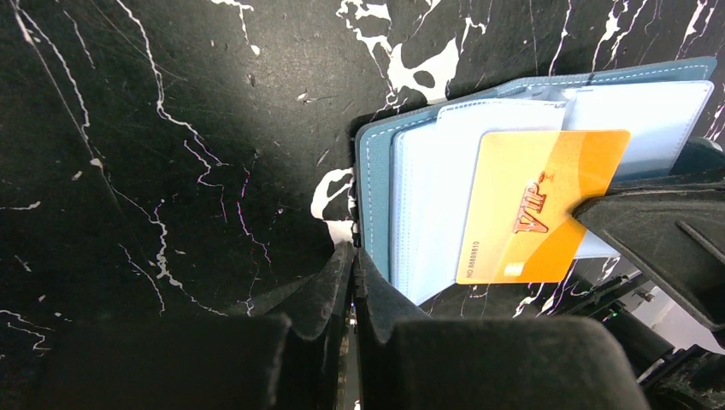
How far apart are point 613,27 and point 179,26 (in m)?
0.166

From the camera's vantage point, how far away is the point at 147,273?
11.3 centimetres

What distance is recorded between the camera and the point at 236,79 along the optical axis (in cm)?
9.4

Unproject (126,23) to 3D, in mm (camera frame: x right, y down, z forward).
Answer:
(-49, -39, 78)

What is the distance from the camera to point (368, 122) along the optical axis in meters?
0.121

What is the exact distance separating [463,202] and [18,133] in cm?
13.6

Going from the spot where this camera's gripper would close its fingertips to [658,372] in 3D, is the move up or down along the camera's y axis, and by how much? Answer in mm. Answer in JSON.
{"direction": "down", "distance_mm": 129}

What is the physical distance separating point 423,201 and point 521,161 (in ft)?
0.132

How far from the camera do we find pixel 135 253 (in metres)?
0.107

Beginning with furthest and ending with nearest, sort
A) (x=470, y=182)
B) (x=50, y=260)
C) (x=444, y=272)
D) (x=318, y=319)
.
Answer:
(x=444, y=272) > (x=470, y=182) > (x=50, y=260) > (x=318, y=319)

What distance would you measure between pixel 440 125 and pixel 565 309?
293mm

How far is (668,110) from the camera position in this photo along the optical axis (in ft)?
0.460

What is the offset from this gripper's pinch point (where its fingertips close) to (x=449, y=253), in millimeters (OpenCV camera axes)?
(44, 2, 14)

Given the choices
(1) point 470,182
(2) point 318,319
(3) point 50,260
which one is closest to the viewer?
(2) point 318,319

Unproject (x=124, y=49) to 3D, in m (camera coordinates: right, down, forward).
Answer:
(-0.051, -0.035, 0.080)

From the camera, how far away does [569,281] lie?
0.299 m

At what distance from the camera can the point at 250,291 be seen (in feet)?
0.452

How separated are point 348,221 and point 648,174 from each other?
13.0 centimetres

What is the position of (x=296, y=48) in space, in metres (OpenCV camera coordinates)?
(-0.016, -0.042, 0.097)

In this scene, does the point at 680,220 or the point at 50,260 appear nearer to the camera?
the point at 50,260

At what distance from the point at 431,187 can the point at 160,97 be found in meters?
0.092

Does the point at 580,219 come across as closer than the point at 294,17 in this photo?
No

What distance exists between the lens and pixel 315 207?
0.427 ft

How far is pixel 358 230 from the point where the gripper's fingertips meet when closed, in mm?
10

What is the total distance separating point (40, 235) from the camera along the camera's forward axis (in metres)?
0.092

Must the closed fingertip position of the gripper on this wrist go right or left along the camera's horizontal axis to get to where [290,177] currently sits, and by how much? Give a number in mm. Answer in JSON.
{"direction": "left", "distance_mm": 19}

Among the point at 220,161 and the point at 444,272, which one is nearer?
the point at 220,161
